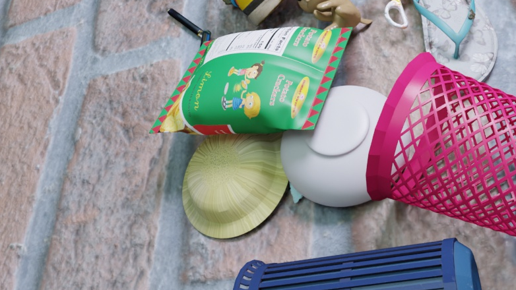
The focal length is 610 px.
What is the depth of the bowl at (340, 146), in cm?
79.3
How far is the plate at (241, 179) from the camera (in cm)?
85.4
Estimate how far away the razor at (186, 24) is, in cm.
104.5
